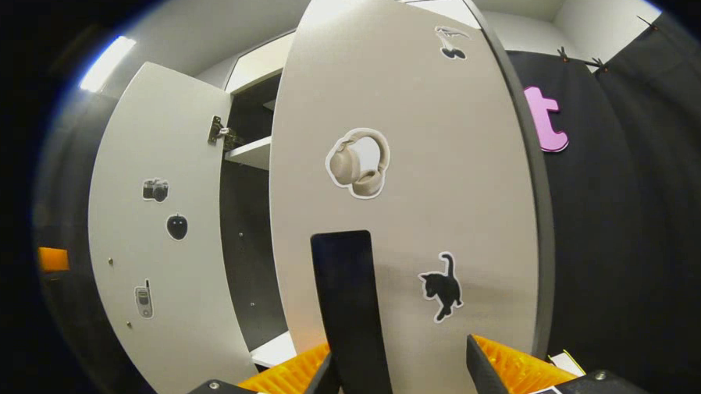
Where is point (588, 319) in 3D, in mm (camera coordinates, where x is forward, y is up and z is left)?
(371, -387, -669)

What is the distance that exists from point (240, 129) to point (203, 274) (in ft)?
1.130

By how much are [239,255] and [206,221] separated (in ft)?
0.373

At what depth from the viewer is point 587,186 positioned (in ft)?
1.522

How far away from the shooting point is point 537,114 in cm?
55.6

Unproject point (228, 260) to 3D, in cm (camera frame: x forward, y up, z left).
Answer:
(43.0, -13.0, 24.6)

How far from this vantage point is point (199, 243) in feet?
1.223

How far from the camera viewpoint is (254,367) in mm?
370

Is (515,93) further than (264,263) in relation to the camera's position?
No

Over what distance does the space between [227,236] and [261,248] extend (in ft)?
0.343

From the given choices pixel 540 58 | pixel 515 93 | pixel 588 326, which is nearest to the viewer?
pixel 515 93

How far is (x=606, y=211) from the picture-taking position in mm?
420

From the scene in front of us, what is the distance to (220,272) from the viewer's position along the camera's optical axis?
399mm

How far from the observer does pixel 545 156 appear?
21.13 inches

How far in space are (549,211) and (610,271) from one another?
1.948 feet

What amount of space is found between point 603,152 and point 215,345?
3.727 ft

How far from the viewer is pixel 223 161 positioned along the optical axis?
45.9 cm

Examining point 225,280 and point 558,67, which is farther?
point 558,67

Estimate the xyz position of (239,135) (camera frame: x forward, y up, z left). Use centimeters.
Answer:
(49.8, 15.9, 25.2)

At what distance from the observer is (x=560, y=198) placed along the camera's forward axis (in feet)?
1.633

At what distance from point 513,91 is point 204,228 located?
1.695ft

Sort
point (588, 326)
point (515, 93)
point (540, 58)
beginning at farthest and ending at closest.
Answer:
point (540, 58)
point (588, 326)
point (515, 93)
